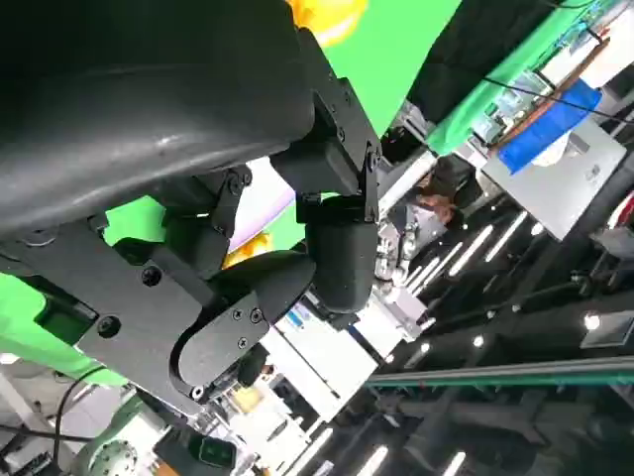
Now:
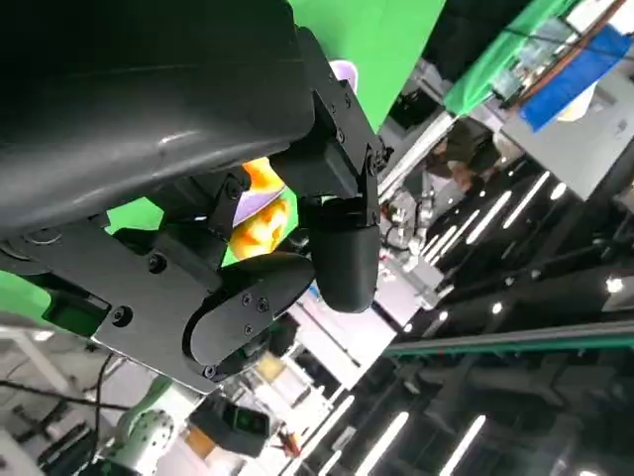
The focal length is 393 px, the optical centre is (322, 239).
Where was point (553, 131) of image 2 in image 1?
[530, 174]
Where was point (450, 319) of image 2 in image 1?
[431, 352]
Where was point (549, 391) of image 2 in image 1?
[529, 428]
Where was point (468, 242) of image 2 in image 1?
[450, 274]
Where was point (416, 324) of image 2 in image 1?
[397, 356]
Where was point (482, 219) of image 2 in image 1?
[465, 252]
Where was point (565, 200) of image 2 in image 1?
[544, 237]
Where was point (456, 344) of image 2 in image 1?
[437, 377]
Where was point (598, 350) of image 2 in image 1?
[578, 387]
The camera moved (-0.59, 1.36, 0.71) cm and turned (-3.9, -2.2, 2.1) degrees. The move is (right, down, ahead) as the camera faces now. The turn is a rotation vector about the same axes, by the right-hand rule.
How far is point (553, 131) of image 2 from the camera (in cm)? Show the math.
Same point in image 1: (530, 174)
Lens distortion: small
Corrected for the turn = (530, 174) rotated by (3.9, 2.2, -2.1) degrees = (550, 136)
Shift in y = 136 - 131 = 5 px, too small to triangulate
Depth ≈ 128.5 cm
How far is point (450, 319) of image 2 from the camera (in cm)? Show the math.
Same point in image 1: (431, 352)
Lens distortion: small
Corrected for the turn = (431, 352) rotated by (3.9, 2.2, -2.1) degrees = (449, 320)
Shift in x = 449 - 450 = -1 px, too small to triangulate
Depth ≈ 518.8 cm
